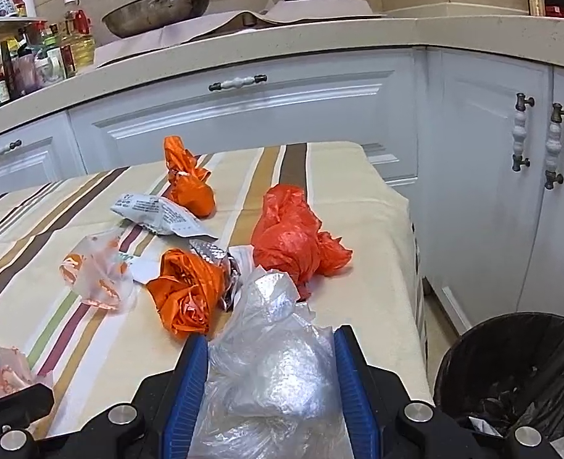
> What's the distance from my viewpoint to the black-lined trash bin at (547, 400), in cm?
Roughly 35.7 cm
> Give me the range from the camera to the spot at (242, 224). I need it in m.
Roughly 0.330 m
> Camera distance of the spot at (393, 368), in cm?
Roughly 17.2 cm
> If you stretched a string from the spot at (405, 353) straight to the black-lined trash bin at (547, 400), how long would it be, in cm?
Roughly 36.1 cm
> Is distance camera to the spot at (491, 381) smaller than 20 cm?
No
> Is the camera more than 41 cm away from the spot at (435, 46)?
Yes
